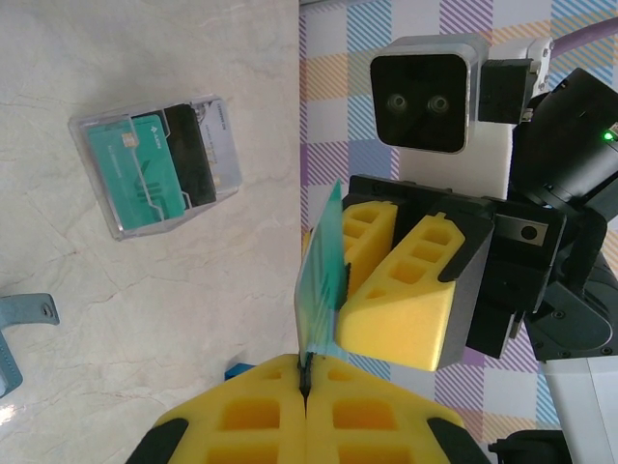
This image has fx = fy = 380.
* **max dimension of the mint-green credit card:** 9 centimetres.
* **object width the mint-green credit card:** 6 centimetres.
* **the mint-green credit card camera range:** 31 centimetres.
